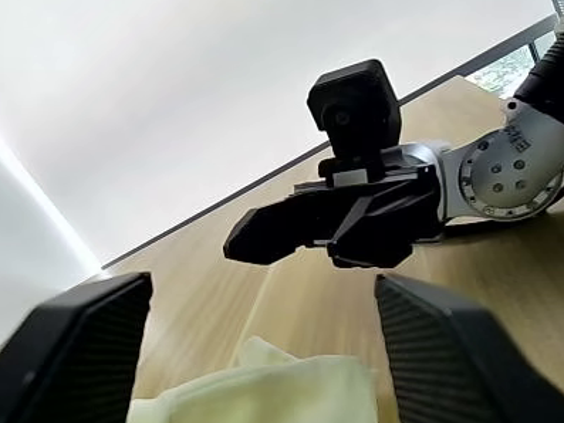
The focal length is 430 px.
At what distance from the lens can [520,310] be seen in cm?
22.4

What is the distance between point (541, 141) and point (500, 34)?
0.673 m

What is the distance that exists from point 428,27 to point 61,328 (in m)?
0.897

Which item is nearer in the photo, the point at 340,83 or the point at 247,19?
the point at 340,83

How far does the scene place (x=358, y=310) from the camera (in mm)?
297

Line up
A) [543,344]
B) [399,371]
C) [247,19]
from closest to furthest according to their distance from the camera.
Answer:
1. [399,371]
2. [543,344]
3. [247,19]

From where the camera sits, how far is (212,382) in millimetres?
244

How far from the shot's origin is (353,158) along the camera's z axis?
0.847 feet

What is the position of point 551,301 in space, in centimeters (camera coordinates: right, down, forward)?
(13.3, 4.5, 21.9)

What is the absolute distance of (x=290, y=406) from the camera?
22.3 cm

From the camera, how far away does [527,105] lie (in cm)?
27.3

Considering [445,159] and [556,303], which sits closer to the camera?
[556,303]

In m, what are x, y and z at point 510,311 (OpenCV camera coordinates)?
(0.117, 0.052, 0.226)

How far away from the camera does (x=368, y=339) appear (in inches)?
10.44

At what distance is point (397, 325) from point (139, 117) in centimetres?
92.0

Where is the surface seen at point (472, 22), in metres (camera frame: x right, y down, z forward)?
(0.342, -0.342, 0.824)

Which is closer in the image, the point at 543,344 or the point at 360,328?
the point at 543,344

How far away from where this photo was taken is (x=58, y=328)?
64 millimetres

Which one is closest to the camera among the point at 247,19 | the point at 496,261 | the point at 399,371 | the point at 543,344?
the point at 399,371

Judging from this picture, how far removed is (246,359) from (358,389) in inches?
3.70

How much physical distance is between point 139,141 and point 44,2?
32.1 centimetres

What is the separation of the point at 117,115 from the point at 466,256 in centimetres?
82.7

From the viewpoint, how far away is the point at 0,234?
87.4 centimetres
